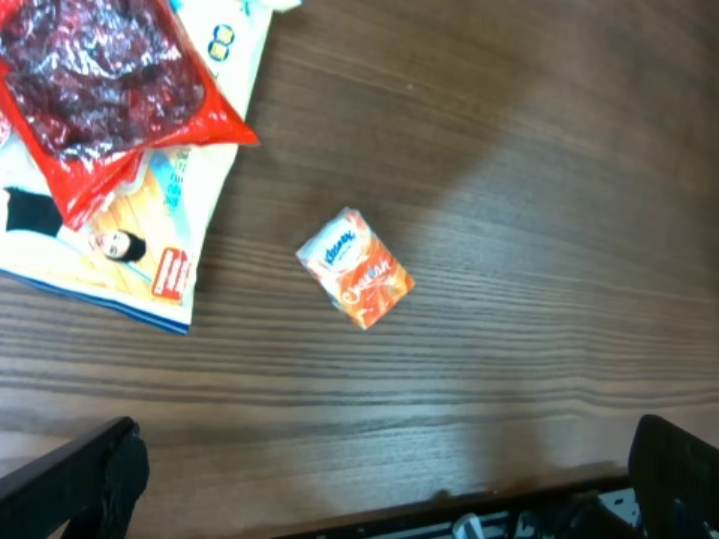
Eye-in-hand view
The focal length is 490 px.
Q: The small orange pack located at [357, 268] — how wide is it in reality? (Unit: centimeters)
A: About 5 cm.
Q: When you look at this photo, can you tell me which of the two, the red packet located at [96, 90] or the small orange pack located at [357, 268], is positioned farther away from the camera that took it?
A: I think the small orange pack.
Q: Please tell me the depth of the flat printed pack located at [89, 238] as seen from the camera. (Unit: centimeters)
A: 24 cm.
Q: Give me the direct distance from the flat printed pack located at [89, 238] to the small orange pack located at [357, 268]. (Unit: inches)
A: Somewhere around 6 in.
